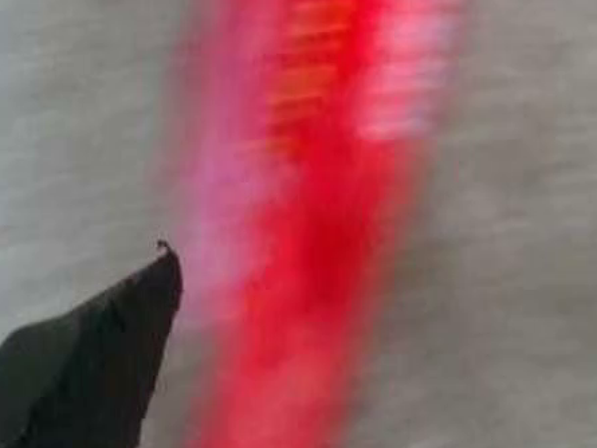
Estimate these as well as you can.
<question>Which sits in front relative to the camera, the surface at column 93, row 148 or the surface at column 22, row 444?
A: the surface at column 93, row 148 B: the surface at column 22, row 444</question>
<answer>B: the surface at column 22, row 444</answer>
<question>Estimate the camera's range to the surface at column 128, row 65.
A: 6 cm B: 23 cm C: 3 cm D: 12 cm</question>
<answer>B: 23 cm</answer>
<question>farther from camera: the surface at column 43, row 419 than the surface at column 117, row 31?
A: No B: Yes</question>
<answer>A: No</answer>
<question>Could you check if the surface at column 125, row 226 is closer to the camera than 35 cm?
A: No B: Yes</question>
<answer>B: Yes</answer>
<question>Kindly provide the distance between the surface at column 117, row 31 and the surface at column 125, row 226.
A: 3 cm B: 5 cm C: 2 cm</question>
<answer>B: 5 cm</answer>
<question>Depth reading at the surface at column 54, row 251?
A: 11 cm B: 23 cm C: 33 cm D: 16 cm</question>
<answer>B: 23 cm</answer>
